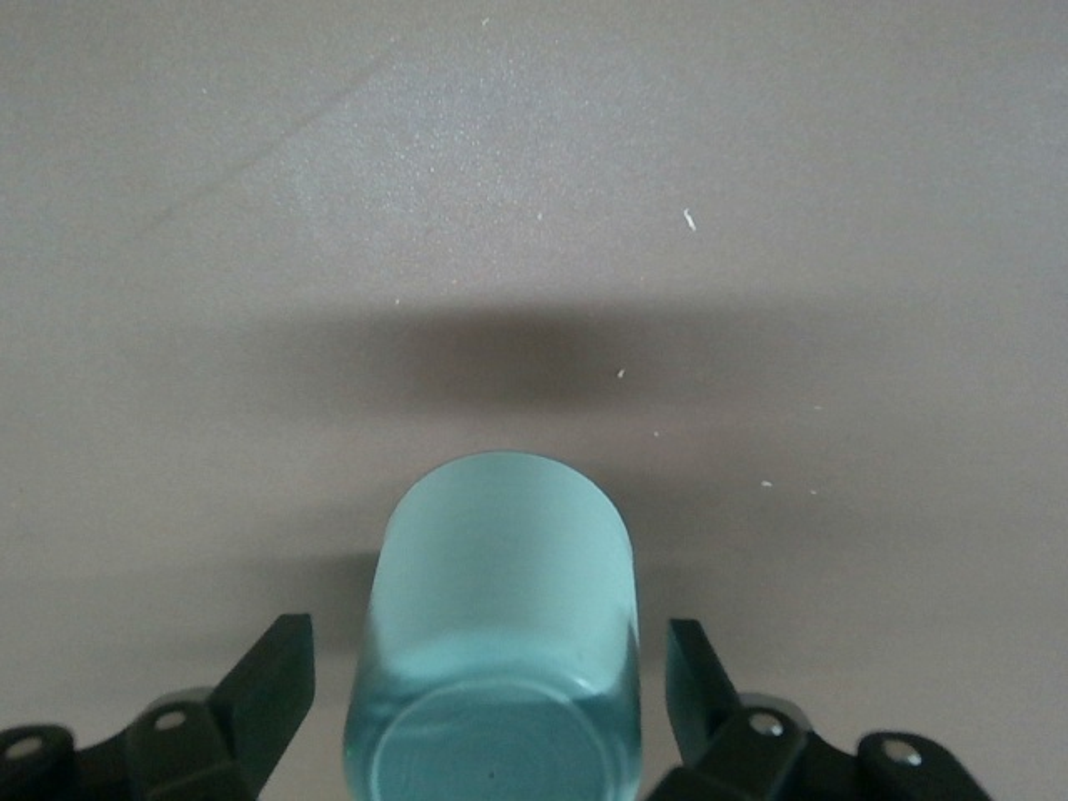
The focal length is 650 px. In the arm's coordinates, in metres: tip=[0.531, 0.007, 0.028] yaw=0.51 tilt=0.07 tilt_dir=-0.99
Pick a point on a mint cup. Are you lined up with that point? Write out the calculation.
Mint cup: pixel (494, 691)
Spot straight below the gripper: (495, 638)
Gap right in the image ~ 0.003 m
Gap up in the image ~ 0.019 m (measured parallel to the ground, though from here the point appears below the landing spot)
Image right, in the arm's axes = (cos(yaw), sin(yaw)) = (cos(0.51), sin(0.51)) = (0.873, 0.488)
Image up, in the arm's axes = (-sin(yaw), cos(yaw)) = (-0.488, 0.873)
Move = gap right * image right + gap up * image up = 0.003 * (0.873, 0.488) + 0.019 * (-0.488, 0.873) = (-0.007, 0.018) m
New position = tip + move = (0.531, 0.007) + (-0.007, 0.018) = (0.524, 0.025) m
Distance to move = sqrt((-0.007)**2 + 0.018**2) = 0.019 m
Lined up (within 0.02 m)? 0.019 < 0.02, so yes
